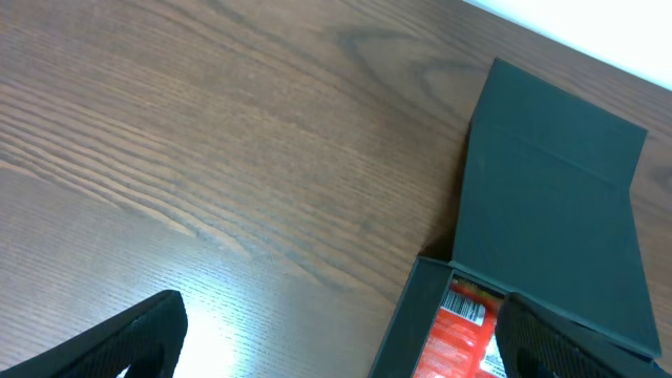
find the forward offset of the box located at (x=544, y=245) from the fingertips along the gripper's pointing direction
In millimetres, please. 192 millimetres
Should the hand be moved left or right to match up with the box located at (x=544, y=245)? Right
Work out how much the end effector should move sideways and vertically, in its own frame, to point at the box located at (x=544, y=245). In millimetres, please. Right: 193 millimetres; down: 114 millimetres
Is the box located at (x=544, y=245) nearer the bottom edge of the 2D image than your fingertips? No
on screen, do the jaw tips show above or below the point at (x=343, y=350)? Above
